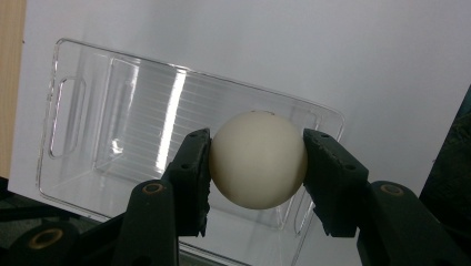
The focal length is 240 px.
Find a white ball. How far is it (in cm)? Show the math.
Location: (257, 153)
Endpoints: (209, 160), (306, 160)
Size in pixels = 306 - 209 = 97 px
Physical size: about 3.3 cm
Distance from the camera = focal length * physical size / size in pixels = 240 * 3.3 / 97 = 8.2 cm
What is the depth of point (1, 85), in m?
0.325
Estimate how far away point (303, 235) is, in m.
0.293
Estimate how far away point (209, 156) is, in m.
0.085
